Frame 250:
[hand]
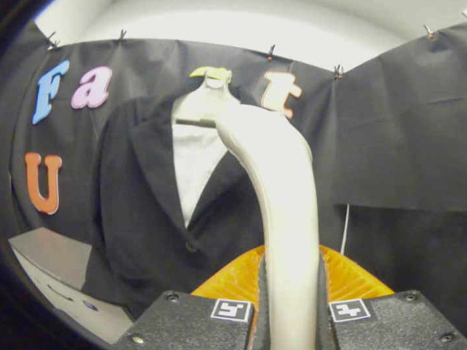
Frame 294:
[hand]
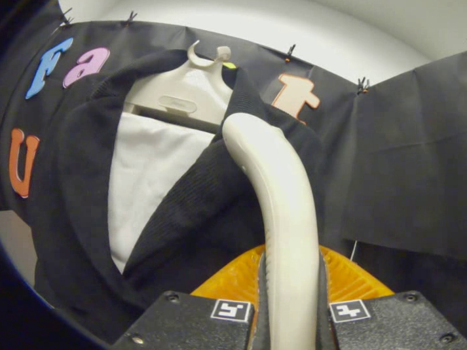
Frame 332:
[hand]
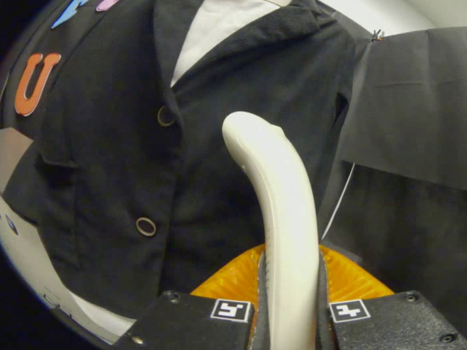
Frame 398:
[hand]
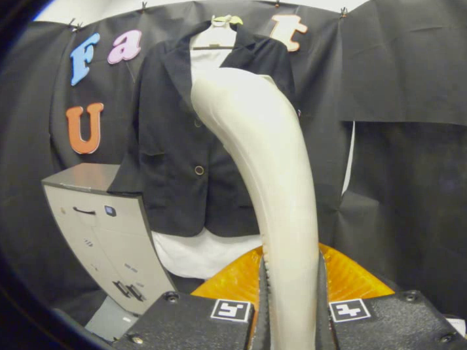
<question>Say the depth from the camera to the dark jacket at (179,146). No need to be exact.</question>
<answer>approximately 50 cm</answer>
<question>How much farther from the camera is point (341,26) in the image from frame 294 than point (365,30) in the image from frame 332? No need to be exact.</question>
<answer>55 cm</answer>
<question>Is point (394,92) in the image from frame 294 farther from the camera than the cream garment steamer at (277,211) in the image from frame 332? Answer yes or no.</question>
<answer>yes</answer>
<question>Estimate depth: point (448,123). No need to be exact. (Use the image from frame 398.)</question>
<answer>approximately 31 cm</answer>
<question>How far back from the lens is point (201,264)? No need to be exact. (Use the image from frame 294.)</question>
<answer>approximately 19 cm</answer>
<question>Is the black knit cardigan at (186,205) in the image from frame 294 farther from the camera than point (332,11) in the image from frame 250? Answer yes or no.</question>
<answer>no</answer>
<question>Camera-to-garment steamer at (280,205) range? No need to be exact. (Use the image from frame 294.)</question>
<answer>approximately 11 cm</answer>
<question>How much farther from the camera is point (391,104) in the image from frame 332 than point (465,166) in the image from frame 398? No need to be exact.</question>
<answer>24 cm</answer>
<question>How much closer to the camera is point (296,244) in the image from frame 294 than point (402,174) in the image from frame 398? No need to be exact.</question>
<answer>48 cm</answer>
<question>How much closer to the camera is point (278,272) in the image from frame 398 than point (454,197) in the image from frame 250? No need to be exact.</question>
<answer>21 cm</answer>
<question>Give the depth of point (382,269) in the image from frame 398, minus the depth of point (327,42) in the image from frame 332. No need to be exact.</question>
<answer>48 cm</answer>
